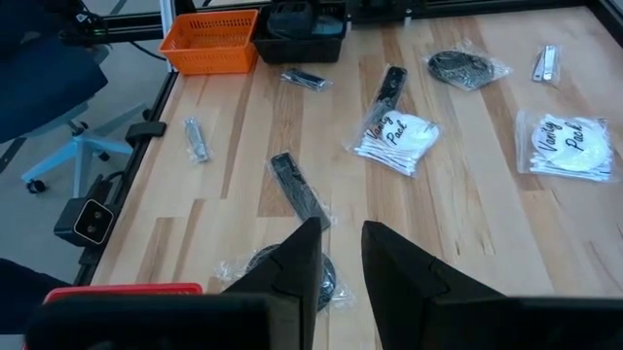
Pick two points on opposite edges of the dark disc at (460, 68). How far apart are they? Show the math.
True span ≈ 9.8 cm
Endpoints: (430, 59), (493, 79)
Span in the image = √((493 − 430)² + (79 − 59)²) = 66 px
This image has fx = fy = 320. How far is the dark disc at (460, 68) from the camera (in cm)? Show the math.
Depth = focal length × true span ÷ span in the image = 320 × 9.8 ÷ 66 = 47.5 cm
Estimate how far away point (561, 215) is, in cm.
34.7
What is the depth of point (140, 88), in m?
1.762
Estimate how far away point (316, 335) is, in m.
0.306
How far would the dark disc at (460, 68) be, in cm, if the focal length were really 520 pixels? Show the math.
Depth = focal length × true span ÷ span in the image = 520 × 9.8 ÷ 66 = 77.2 cm
